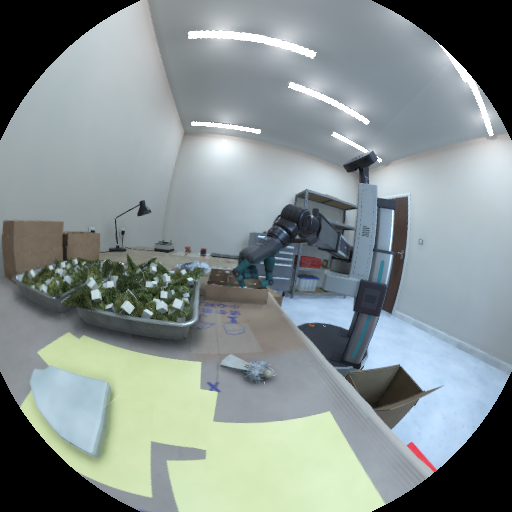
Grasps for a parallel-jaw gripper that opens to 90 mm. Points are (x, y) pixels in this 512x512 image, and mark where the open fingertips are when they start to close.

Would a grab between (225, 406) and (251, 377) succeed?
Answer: No

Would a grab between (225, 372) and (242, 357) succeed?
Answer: Yes

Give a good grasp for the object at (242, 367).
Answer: [[236, 383], [257, 358]]

